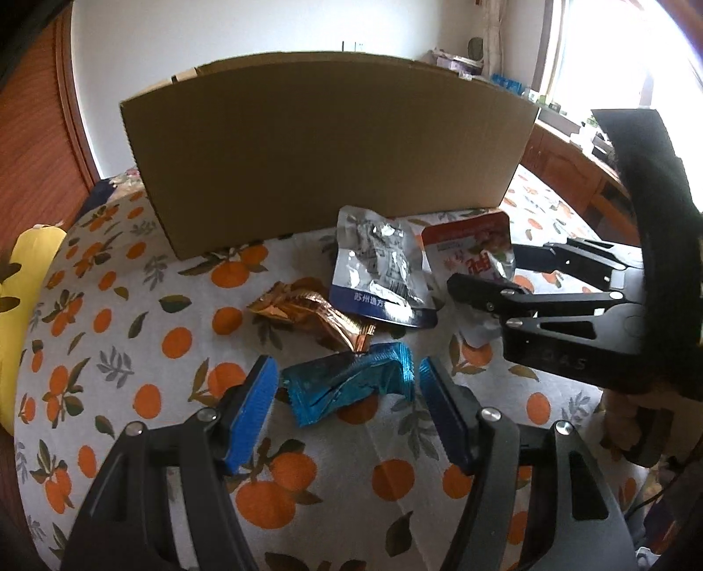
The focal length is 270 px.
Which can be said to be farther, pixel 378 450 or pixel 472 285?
pixel 472 285

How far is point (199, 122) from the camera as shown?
10.3cm

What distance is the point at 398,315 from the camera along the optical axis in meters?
0.15

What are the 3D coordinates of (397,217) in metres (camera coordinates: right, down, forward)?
(0.039, -0.060, 0.216)

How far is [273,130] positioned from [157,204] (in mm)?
85

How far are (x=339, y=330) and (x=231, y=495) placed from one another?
0.319 feet

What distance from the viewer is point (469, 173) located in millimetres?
198

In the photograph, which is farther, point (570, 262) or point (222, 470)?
point (570, 262)

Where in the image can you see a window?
[615,44]

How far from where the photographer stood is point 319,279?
17.0 cm

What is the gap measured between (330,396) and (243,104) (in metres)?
0.15

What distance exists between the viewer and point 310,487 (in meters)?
0.10

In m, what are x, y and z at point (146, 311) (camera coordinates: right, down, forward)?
(-0.135, 0.014, 0.142)

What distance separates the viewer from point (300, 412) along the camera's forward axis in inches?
4.26

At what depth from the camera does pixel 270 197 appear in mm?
160

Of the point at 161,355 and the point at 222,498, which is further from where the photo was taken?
the point at 161,355

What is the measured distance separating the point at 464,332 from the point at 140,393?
19.4 cm

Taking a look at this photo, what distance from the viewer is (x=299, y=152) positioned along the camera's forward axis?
5.56 inches

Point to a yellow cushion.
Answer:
(17, 316)
